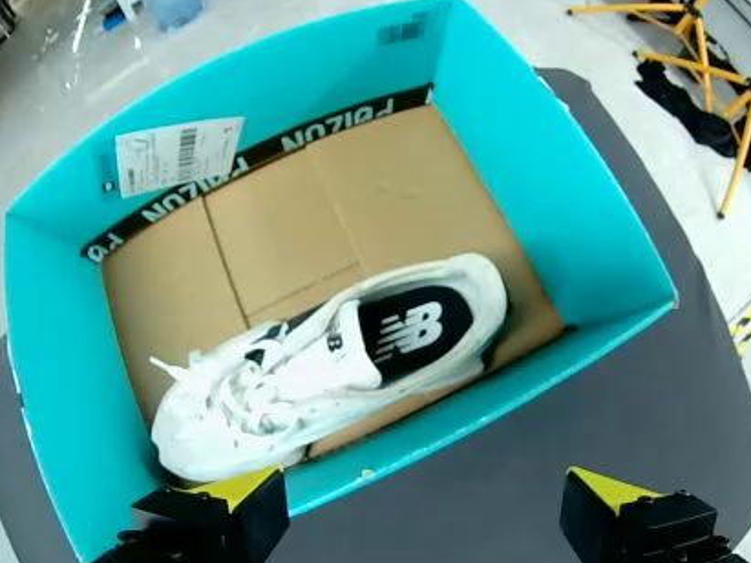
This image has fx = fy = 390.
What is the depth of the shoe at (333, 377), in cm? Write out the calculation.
Real size ≈ 7.4 cm
Edges: (308, 310), (350, 423)
Size in pixels = sqrt((350 - 308)^2 + (423 - 310)^2) = 121 px
Depth = focal length * real size / size in pixels = 390 * 7.4 / 121 = 23.9 cm
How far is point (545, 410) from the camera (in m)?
0.337
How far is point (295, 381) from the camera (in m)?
0.219
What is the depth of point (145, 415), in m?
0.286
